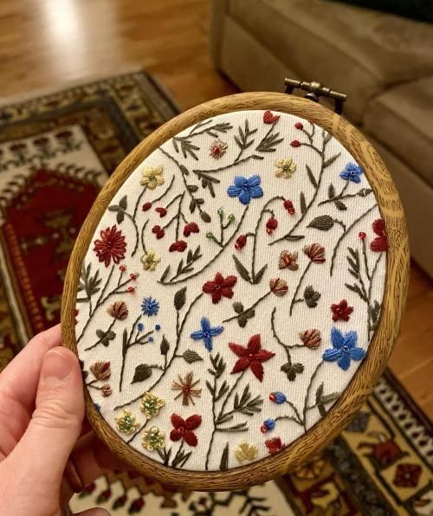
300 millimetres wide hole, the wooden embroidery hoop pass or not
Yes
Say the depth of the wooden embroidery hoop. Reply in plain English.
The camera is 349 millimetres from the wooden embroidery hoop.
